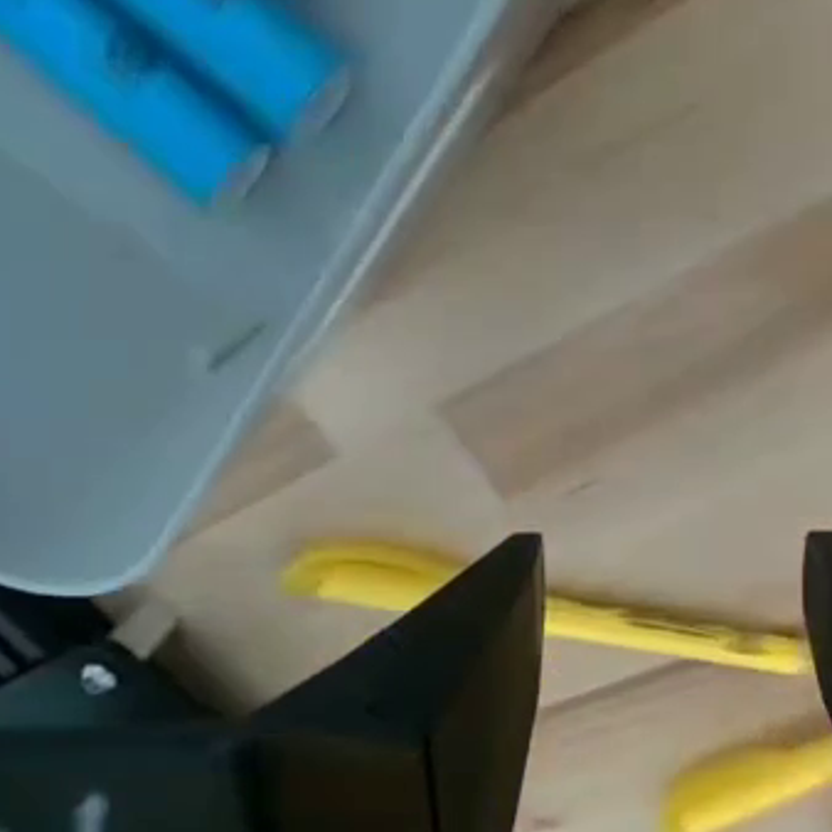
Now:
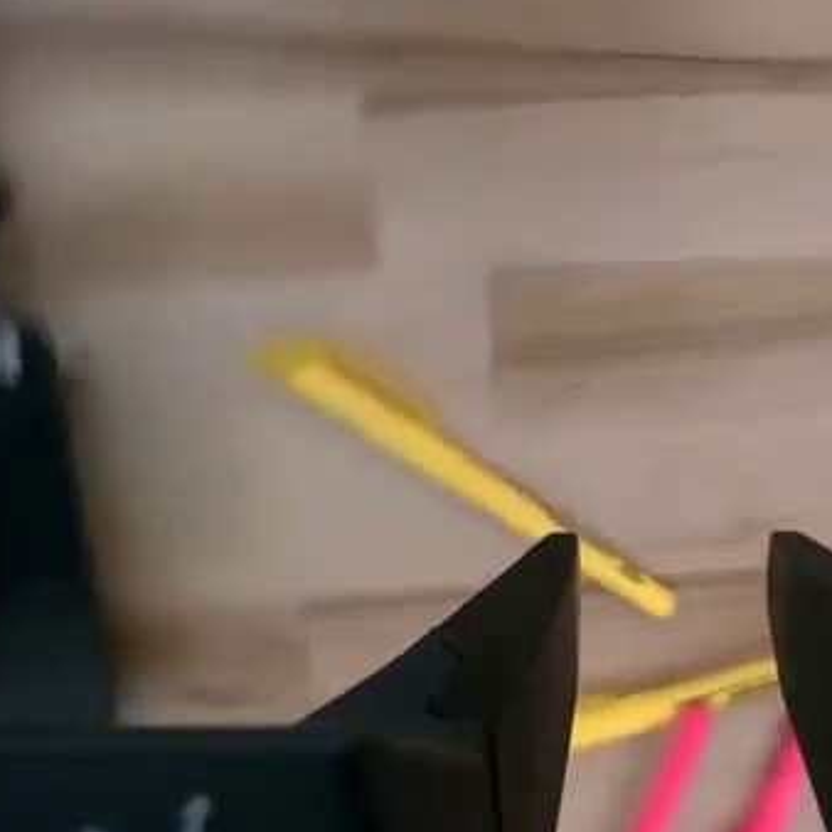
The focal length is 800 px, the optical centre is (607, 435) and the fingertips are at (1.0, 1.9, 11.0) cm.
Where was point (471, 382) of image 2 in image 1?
[485, 521]
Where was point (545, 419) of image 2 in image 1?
[573, 525]
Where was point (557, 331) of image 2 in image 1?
[542, 435]
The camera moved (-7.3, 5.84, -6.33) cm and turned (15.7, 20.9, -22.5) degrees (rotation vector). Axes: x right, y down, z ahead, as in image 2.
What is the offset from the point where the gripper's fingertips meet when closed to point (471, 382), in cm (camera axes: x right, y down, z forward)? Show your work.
In image 1: (485, 521)
Lens distortion: small
Corrected for the turn = (485, 521) rotated by (-15.7, -20.9, 22.5) degrees = (59, 650)
Disparity in x = 59 − 471 = -412 px
Pixels from centre = 59 − 607 = -548 px
Depth = (focal length × move right − pixels from centre × move ahead) / disparity = (800 × (-7.3) − (-548) × (-6.33)) / (-412) = (-5840 − 3468.84) / (-412) = -9308.84 / (-412) = 22.6 cm
Right of the camera = (x − centre x) × depth / focal length = (471 − 607) × 22.6 / 800 = -3.8 cm
Down from the camera = (y − centre y) × depth / focal length = (382 − 435) × 22.6 / 800 = -1.5 cm
From the fingertips = (right, down, depth) − fingertips = (-3.8, -1.5, 22.6) − (1.0, 1.9, 11.0) = (-4.8, -3.4, 11.6) cm
Would closing now pinch that exact spot? no
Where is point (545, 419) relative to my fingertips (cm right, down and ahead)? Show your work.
In image 1: (573, 525)
Lens distortion: small
Corrected for the turn = (573, 525) rotated by (-15.7, -20.9, 22.5) degrees = (166, 690)
Disparity in x = 166 − 545 = -379 px
Pixels from centre = 166 − 607 = -441 px
Depth = (focal length × move right − pixels from centre × move ahead) / disparity = (800 × (-7.3) − (-441) × (-6.33)) / (-379) = (-5840 − 2791.53) / (-379) = -8631.53 / (-379) = 22.8 cm
Right of the camera = (x − centre x) × depth / focal length = (545 − 607) × 22.8 / 800 = -1.8 cm
Down from the camera = (y − centre y) × depth / focal length = (419 − 435) × 22.8 / 800 = -0.5 cm
From the fingertips = (right, down, depth) − fingertips = (-1.8, -0.5, 22.8) − (1.0, 1.9, 11.0) = (-2.8, -2.4, 11.8) cm
Would closing now pinch that exact spot? no
